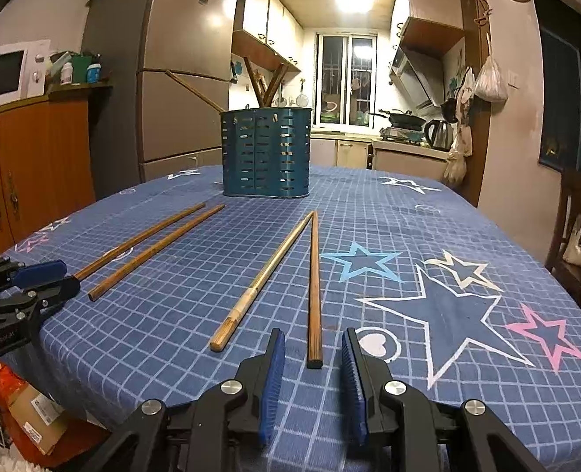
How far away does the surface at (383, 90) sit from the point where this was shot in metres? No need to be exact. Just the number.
2.98
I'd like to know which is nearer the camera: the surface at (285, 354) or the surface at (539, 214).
surface at (285, 354)
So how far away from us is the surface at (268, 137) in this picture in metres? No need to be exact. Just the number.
0.39
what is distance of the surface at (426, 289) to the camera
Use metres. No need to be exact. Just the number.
0.18
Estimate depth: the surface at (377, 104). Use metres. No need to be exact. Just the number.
3.10
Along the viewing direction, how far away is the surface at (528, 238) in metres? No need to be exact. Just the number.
1.13
